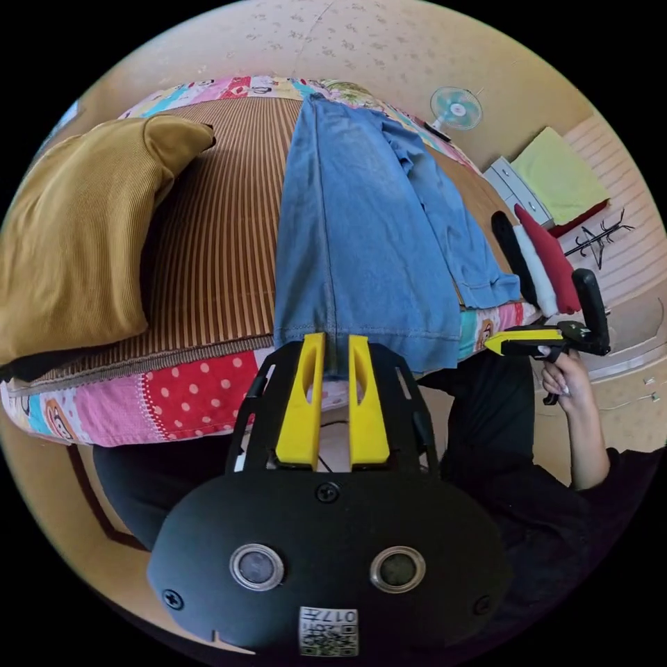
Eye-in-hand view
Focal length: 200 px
The spot at pixel x=231, y=190 and the spot at pixel x=467, y=345: distance? In inches, please.
=> 22.2
The spot at pixel x=192, y=199 and the spot at pixel x=481, y=202: distance? In inches, please.
=> 45.0
The spot at pixel x=480, y=394 and the spot at pixel x=240, y=485: distance? In inches, please.
=> 24.8
Find the depth of the spot at pixel x=467, y=345. In inches, please.
=> 15.0
What's the depth to the spot at pixel x=480, y=394? In inches, please.
=> 18.6
How far does the spot at pixel x=401, y=506 lie from the point of view of this shot? In inches, please.
=> 1.7
How far is the spot at pixel x=231, y=190 from where the picture was taken? In inches, please.
=> 10.0
